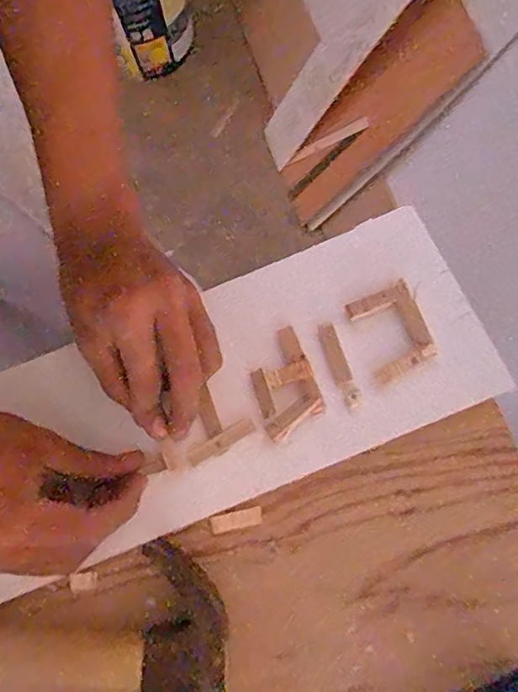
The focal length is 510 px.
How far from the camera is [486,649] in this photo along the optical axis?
0.30 metres

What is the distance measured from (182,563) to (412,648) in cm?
15.0

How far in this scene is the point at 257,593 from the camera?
32.7 cm

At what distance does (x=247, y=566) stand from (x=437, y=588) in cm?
12.0

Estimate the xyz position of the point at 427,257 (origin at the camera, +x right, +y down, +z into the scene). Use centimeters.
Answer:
(11.7, -6.2, 35.6)

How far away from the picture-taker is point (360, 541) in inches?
13.03

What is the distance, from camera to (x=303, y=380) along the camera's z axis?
34.3 centimetres

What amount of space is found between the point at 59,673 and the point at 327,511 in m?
0.19

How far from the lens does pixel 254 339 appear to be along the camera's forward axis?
35.4 cm

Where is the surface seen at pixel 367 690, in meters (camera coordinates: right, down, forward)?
(0.064, 0.205, 0.304)

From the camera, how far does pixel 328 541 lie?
332mm

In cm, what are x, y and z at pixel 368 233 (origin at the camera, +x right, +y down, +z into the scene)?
(7.8, -8.0, 36.3)

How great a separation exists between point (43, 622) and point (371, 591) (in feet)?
0.68

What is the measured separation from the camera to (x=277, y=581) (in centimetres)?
32.8

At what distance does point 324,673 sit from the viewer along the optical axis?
310mm

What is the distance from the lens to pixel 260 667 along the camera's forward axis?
0.32 metres

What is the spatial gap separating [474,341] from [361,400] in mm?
84

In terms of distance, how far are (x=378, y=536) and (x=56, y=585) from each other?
0.685 feet
